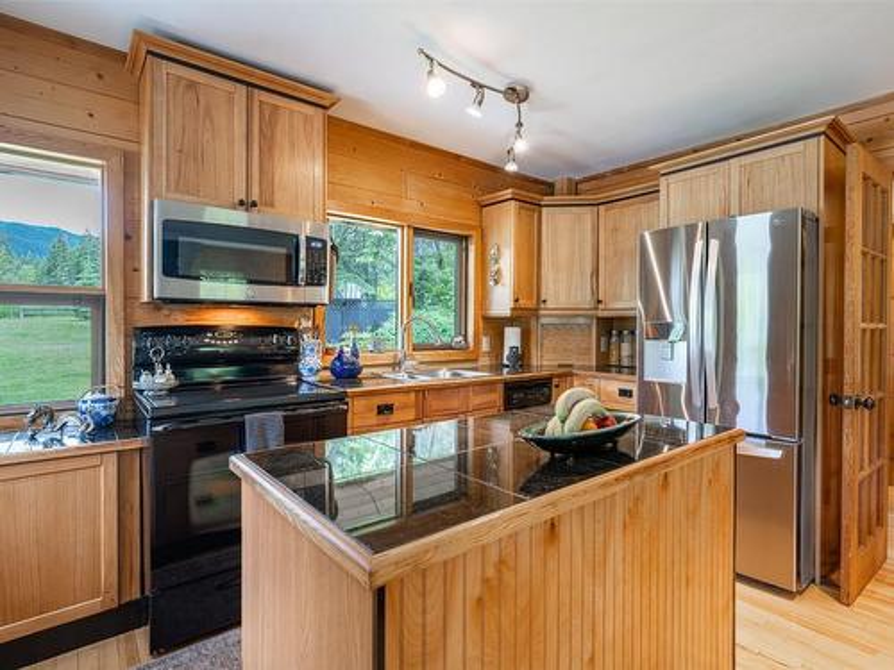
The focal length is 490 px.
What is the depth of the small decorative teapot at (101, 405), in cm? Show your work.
Edges: (98, 386), (98, 429)
Actual span: about 19.6 cm
Span in pixels = 429 - 386 = 43 px
Distance from the camera = focal length * actual span / span in pixels = 490 * 19.6 / 43 = 223.3 cm
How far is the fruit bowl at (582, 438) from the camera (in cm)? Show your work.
Edges: (519, 435), (640, 418)
Actual span: about 30.9 cm
Span in pixels = sqrt((640 - 519)^2 + (435 - 418)^2) = 122 px
Distance from the camera = focal length * actual span / span in pixels = 490 * 30.9 / 122 = 124.1 cm
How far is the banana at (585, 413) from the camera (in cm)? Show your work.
Edges: (563, 432), (603, 406)
Actual span: about 13.0 cm
Span in pixels = sqrt((603 - 563)^2 + (432 - 406)^2) = 48 px
Distance from the camera = focal length * actual span / span in pixels = 490 * 13.0 / 48 = 132.7 cm
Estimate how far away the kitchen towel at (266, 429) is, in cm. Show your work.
Edges: (264, 412), (264, 450)
Actual span: about 15.5 cm
Span in pixels = 450 - 412 = 38 px
Distance from the camera = focal length * actual span / span in pixels = 490 * 15.5 / 38 = 199.9 cm
